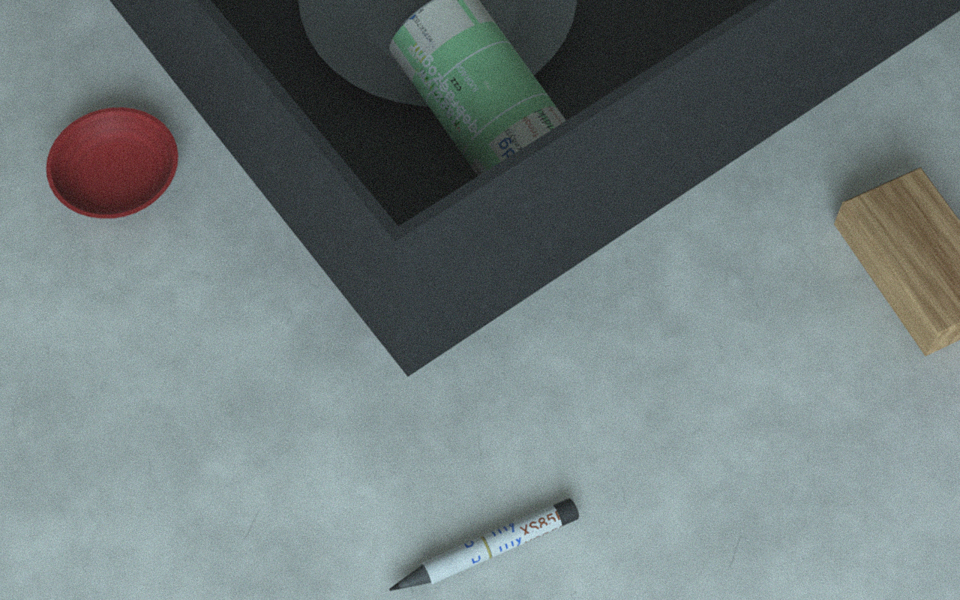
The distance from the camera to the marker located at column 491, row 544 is 36.4 inches.
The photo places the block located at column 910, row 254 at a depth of 39.1 inches.
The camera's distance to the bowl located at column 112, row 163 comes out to 41.6 inches.
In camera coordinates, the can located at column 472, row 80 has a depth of 39.1 inches.
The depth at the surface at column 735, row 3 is 44.1 inches.
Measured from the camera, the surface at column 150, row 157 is 41.7 inches away.
